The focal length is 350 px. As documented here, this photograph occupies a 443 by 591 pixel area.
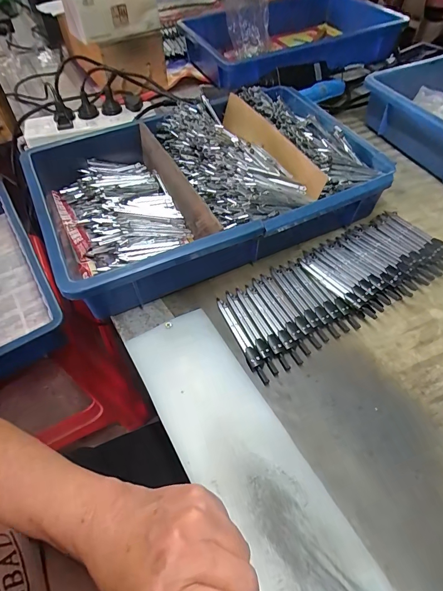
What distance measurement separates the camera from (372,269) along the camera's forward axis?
0.421 metres

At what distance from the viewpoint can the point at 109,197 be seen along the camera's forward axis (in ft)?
1.555

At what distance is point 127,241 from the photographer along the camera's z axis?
0.444 m

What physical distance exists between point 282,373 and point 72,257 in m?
0.295

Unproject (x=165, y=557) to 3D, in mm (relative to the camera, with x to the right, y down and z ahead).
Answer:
(-29, 134, 181)

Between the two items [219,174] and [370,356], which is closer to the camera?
[370,356]

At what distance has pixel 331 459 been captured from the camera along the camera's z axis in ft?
1.018

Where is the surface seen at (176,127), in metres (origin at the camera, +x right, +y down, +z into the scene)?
(-0.064, -0.238, 0.502)

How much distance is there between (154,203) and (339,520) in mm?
410

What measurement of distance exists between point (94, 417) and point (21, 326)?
1.089ft

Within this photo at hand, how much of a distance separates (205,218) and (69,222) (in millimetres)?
191

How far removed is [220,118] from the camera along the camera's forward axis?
55.5cm

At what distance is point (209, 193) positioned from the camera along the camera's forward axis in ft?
1.428

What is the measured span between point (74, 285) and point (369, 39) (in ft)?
2.429

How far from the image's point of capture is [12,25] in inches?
32.33

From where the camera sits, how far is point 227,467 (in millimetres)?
301

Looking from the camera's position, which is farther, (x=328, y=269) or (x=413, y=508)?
(x=328, y=269)

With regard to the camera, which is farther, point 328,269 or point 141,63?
point 141,63

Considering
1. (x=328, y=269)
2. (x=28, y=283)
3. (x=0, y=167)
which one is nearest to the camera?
(x=328, y=269)

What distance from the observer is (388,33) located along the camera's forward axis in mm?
692

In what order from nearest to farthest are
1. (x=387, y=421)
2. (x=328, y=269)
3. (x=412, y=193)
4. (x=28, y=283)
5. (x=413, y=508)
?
1. (x=413, y=508)
2. (x=387, y=421)
3. (x=328, y=269)
4. (x=412, y=193)
5. (x=28, y=283)

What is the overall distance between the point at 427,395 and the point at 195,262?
0.267 meters

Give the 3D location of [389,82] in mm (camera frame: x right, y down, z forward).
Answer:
(277, -352, 583)
